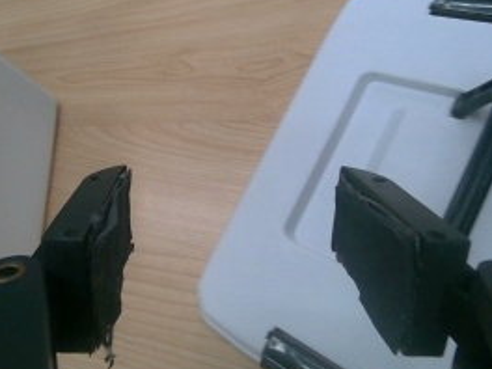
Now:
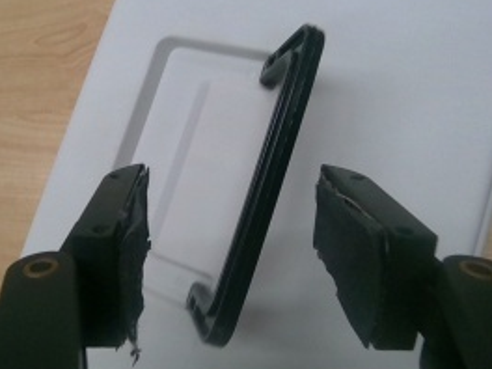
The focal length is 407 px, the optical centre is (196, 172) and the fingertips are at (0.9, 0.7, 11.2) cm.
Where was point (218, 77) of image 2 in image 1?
[412, 107]
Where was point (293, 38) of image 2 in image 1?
out of view
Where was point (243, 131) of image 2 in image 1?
[433, 150]
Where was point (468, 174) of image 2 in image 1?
out of view
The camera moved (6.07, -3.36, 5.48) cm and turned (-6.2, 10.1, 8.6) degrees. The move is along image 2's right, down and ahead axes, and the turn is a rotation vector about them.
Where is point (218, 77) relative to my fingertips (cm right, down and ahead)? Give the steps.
Same point in image 1: (412, 107)
Lens distortion: small
With the camera's turn undone = (412, 107) rotated by (6.2, -10.1, -8.6) degrees = (317, 42)
Parallax in x = 317 - 218 = 99 px
Pixels from centre = 317 - 196 = 121 px
Depth = (focal length * move right - pixels from centre * move ahead) / parallax = (407 * 6.07 - 121 * 5.48) / 99 = (2470.49 - 663.08) / 99 = 1807.41 / 99 = 18.3 cm
Right of the camera = (x - centre x) * depth / focal length = (218 - 196) * 18.3 / 407 = 1.0 cm
Down from the camera = (y - centre y) * depth / focal length = (77 - 172) * 18.3 / 407 = -4.3 cm
Offset = (right, down, depth) - fingertips = (1.0, -4.3, 18.3) - (0.9, 0.7, 11.2) = (0.1, -5.0, 7.1) cm
Between the fingers? no
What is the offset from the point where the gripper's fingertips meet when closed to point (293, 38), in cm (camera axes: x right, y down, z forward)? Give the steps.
Same point in image 1: out of view, so can't triangulate
Depth: about 13.6 cm
Right of the camera = (x - centre x) * depth / focal length = (293 - 196) * 13.6 / 407 = 3.2 cm
Down from the camera = (y - centre y) * depth / focal length = (38 - 172) * 13.6 / 407 = -4.5 cm
Offset = (right, down, depth) - fingertips = (3.2, -4.5, 13.6) - (0.9, 0.7, 11.2) = (2.3, -5.2, 2.4) cm
Between the fingers? no
